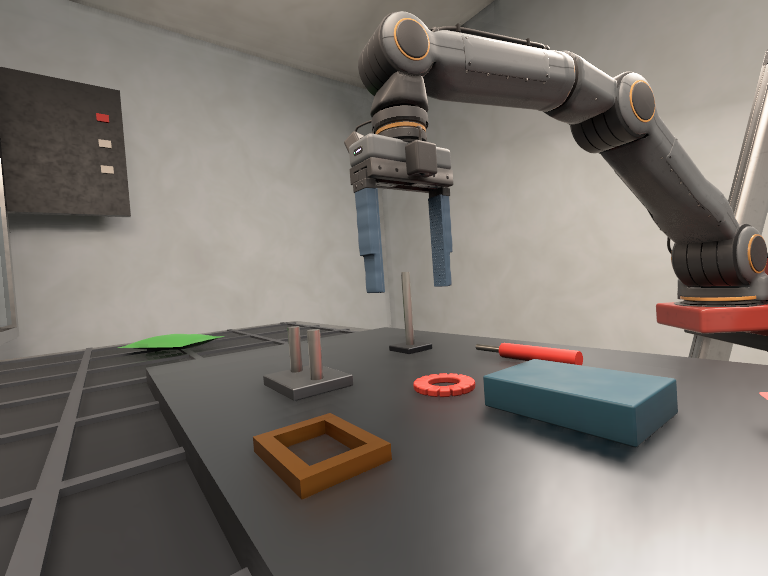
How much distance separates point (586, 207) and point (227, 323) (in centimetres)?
302.0

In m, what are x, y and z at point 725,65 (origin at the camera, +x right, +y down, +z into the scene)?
(1.800, -1.173, 1.972)

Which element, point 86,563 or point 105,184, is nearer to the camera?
point 86,563

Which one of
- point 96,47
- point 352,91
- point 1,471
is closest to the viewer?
point 1,471

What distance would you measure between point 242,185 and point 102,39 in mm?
1397

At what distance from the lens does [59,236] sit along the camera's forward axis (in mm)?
2666

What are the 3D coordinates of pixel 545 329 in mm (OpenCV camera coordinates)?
(1247, 320, 2888)

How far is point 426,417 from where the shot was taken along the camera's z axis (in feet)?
1.13

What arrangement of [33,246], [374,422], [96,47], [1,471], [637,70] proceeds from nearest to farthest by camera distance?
1. [374,422]
2. [1,471]
3. [637,70]
4. [33,246]
5. [96,47]

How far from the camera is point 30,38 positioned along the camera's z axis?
8.527ft

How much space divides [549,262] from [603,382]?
2.74 m

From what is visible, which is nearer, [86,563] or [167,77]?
[86,563]

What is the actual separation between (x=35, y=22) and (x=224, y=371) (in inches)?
140.70

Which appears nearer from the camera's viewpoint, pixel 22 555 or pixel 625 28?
pixel 22 555

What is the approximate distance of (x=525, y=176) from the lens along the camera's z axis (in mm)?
2929

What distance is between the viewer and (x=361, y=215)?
0.43 metres

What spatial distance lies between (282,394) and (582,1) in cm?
324.7

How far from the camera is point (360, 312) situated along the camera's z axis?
4.18 meters

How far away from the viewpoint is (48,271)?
262.6 cm

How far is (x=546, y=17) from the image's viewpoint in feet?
8.88

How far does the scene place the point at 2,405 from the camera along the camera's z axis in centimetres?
58.3

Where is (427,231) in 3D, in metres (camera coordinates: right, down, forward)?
(0.447, -0.580, 3.842)

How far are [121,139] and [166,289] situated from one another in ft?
3.76
